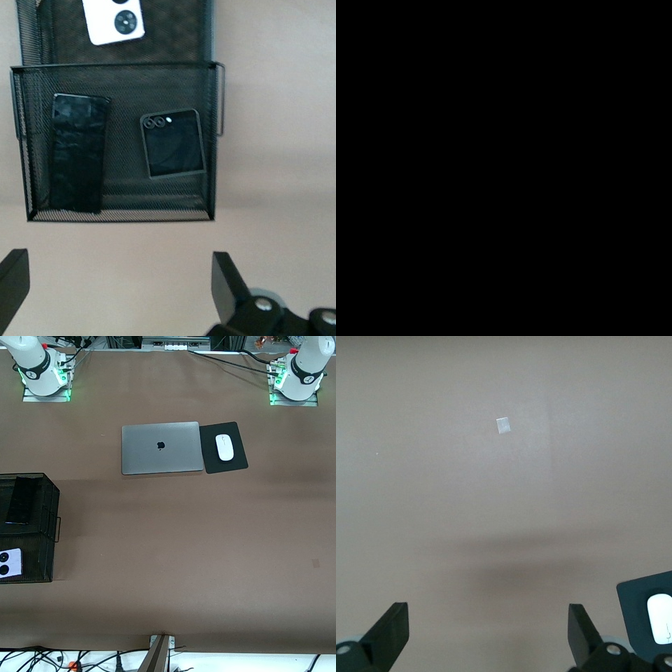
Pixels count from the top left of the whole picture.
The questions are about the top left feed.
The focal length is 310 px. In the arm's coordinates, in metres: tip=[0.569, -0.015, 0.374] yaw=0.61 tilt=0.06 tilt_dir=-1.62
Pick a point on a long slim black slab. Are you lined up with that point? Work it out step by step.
Long slim black slab: pixel (79, 153)
Where the gripper would land: (143, 144)
Offset right in the image ≈ -0.077 m
Offset up in the image ≈ 0.011 m, after correcting for the viewing angle (in raw pixels, the point is below the landing spot)
Image right, in the arm's axes = (cos(yaw), sin(yaw)) = (cos(0.61), sin(0.61)) = (0.820, 0.573)
Image up, in the arm's axes = (-sin(yaw), cos(yaw)) = (-0.573, 0.820)
Move = offset right × image right + offset up × image up = -0.077 × (0.820, 0.573) + 0.011 × (-0.573, 0.820) = (-0.069, -0.035) m
Goal = tip + move = (0.569, -0.015) + (-0.069, -0.035) = (0.500, -0.050) m
Distance to move = √((-0.069)² + (-0.035)²) = 0.077 m
Lined up (within 0.02 m)? 0.077 ≥ 0.02, so no
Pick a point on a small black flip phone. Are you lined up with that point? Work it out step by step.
Small black flip phone: pixel (173, 144)
Where the gripper would land: (143, 144)
Offset right in the image ≈ 0.042 m
Offset up in the image ≈ 0.023 m
Image right, in the arm's axes = (cos(yaw), sin(yaw)) = (cos(0.61), sin(0.61)) = (0.820, 0.573)
Image up, in the arm's axes = (-sin(yaw), cos(yaw)) = (-0.573, 0.820)
Move = offset right × image right + offset up × image up = 0.042 × (0.820, 0.573) + 0.023 × (-0.573, 0.820) = (0.021, 0.043) m
Goal = tip + move = (0.569, -0.015) + (0.021, 0.043) = (0.590, 0.028) m
Distance to move = √(0.021² + 0.043²) = 0.048 m
Lined up (within 0.02 m)? 0.048 ≥ 0.02, so no
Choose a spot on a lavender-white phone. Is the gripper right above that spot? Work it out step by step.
Lavender-white phone: pixel (113, 7)
Where the gripper would land: (143, 144)
Offset right in the image ≈ -0.036 m
Offset up in the image ≈ 0.201 m
Image right, in the arm's axes = (cos(yaw), sin(yaw)) = (cos(0.61), sin(0.61)) = (0.820, 0.573)
Image up, in the arm's axes = (-sin(yaw), cos(yaw)) = (-0.573, 0.820)
Move = offset right × image right + offset up × image up = -0.036 × (0.820, 0.573) + 0.201 × (-0.573, 0.820) = (-0.145, 0.144) m
Goal = tip + move = (0.569, -0.015) + (-0.145, 0.144) = (0.424, 0.129) m
Distance to move = √((-0.145)² + 0.144²) = 0.204 m
Lined up (within 0.02 m)? 0.204 ≥ 0.02, so no
